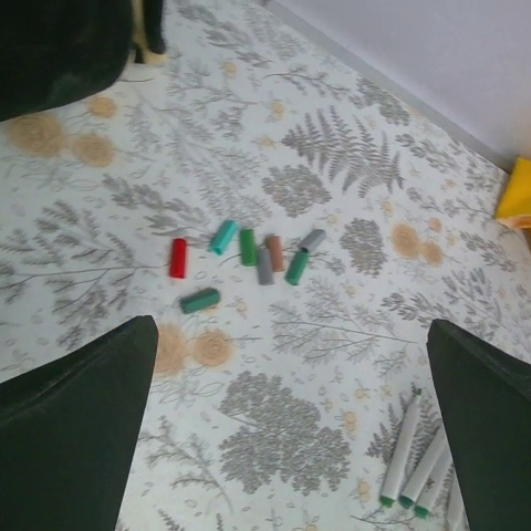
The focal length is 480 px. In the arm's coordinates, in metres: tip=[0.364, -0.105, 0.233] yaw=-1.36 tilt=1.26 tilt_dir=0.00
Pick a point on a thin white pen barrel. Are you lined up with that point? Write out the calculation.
Thin white pen barrel: pixel (441, 469)
Spot straight below the gripper: (127, 384)
Error right in the image ≈ 0.303 m
Error up in the image ≈ -0.067 m
Image right, in the arm's axes = (cos(yaw), sin(yaw)) = (cos(-1.36), sin(-1.36)) = (0.209, -0.978)
Image up, in the arm's axes = (-sin(yaw), cos(yaw)) = (0.978, 0.209)
Move = error right × image right + error up × image up = 0.303 × (0.209, -0.978) + (-0.067) × (0.978, 0.209) = (-0.002, -0.310) m
Goal = tip + move = (0.364, -0.105) + (-0.002, -0.310) = (0.362, -0.415) m
Length of the move = √((-0.002)² + (-0.310)²) = 0.310 m
Lined up (within 0.02 m)? 0.310 ≥ 0.02, so no
